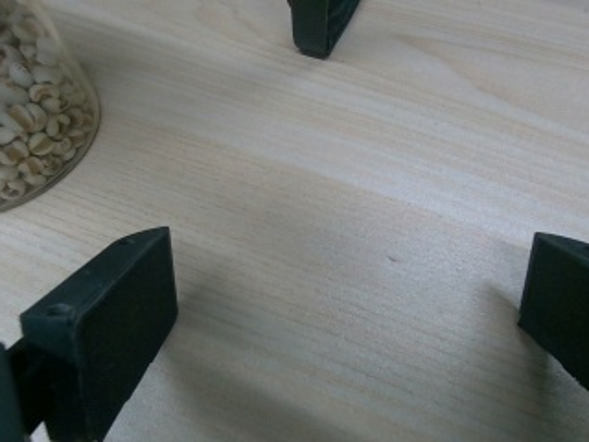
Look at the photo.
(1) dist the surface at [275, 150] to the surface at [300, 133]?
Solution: 0.4 inches
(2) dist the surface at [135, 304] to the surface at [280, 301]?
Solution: 1.6 inches
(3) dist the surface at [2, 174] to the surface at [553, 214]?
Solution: 5.9 inches
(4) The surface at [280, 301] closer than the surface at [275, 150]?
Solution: yes
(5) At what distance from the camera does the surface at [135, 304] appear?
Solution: 2.7 inches
